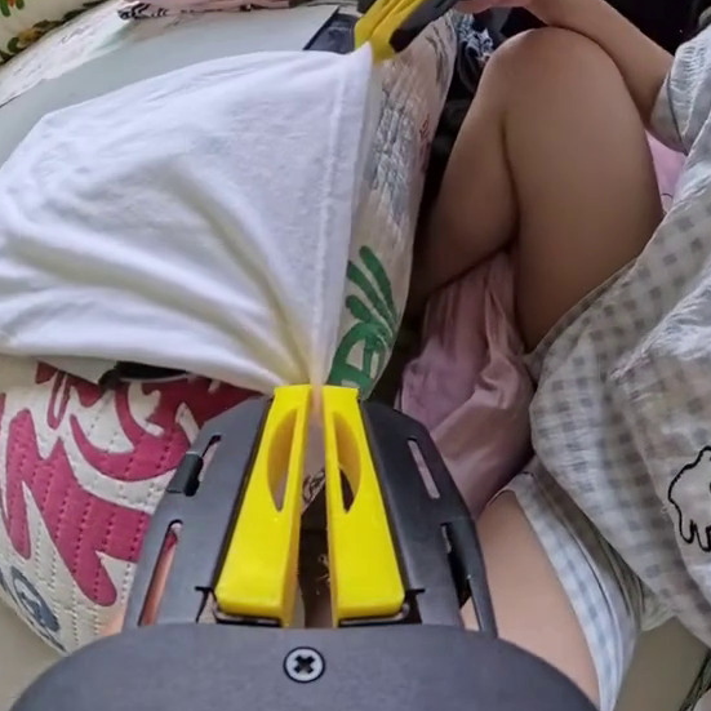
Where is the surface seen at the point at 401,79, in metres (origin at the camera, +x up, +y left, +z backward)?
(0.321, -0.062, -0.354)

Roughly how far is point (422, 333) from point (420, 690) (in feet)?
1.86

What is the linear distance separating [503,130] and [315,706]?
0.50 meters

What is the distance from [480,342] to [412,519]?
462 mm

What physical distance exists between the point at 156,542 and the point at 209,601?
0.02 m

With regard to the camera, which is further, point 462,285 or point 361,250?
point 462,285

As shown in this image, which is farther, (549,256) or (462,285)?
(462,285)

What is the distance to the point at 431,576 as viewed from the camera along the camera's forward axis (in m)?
0.06

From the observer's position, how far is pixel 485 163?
426 mm

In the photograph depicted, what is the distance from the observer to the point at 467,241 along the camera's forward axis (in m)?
0.52

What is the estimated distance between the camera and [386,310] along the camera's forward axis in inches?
13.93

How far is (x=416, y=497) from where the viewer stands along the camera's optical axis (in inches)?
3.16

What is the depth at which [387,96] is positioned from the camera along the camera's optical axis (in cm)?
33.3

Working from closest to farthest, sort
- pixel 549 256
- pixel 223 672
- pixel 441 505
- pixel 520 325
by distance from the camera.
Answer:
pixel 223 672 → pixel 441 505 → pixel 549 256 → pixel 520 325

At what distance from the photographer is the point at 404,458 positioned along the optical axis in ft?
0.30

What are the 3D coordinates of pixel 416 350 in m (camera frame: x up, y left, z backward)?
(0.009, -0.099, -0.590)

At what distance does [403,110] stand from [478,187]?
0.15 m

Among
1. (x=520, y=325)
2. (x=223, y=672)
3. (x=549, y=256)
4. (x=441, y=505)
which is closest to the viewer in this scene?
(x=223, y=672)

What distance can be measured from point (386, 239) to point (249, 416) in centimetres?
27.7

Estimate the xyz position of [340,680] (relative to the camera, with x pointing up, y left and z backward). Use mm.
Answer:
(-48, 1, -40)

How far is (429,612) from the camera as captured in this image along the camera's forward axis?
0.06m

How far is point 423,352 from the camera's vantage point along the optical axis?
55.7 cm

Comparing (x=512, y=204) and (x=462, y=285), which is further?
(x=462, y=285)
